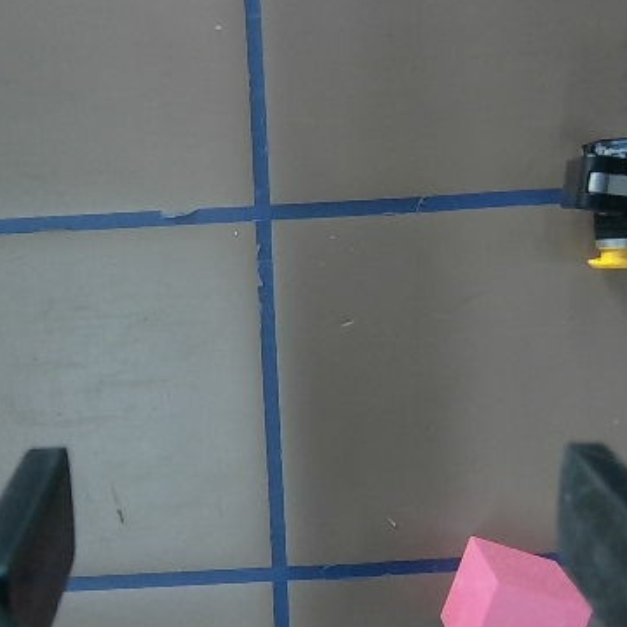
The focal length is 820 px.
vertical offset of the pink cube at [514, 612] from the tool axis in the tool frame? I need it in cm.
down: 21.6 cm
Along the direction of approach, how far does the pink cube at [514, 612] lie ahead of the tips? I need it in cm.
around 26.5 cm
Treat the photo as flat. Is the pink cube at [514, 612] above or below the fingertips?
below
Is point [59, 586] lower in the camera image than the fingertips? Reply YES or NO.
YES
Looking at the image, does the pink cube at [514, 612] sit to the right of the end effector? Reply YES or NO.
YES
